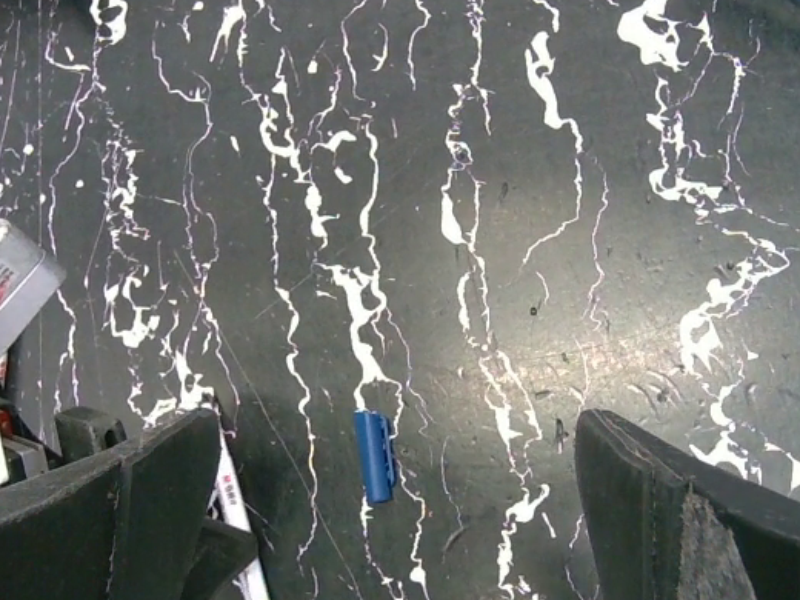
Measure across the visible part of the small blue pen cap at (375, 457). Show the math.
Real size ≈ 4.1 cm
Edges: (370, 411), (381, 501)
Size in the image = √((381 - 370)² + (501 - 411)²) = 91 px
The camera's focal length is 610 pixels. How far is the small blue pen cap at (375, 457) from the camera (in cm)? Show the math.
Distance from the camera = focal length · real size / size in the image = 610 · 4.1 / 91 = 27.5 cm
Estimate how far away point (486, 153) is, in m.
0.295
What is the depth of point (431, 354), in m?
0.287
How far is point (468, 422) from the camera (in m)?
0.278
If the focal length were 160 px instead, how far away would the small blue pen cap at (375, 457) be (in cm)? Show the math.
Distance from the camera = focal length · real size / size in the image = 160 · 4.1 / 91 = 7.2 cm
